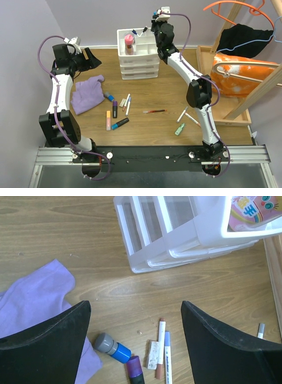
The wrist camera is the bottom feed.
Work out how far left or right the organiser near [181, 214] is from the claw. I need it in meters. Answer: 0.062m right.
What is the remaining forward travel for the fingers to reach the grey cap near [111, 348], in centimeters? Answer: About 4.5cm.
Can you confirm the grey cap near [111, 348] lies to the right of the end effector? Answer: No.
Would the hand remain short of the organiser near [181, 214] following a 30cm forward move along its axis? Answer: No.
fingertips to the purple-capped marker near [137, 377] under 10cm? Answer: No.
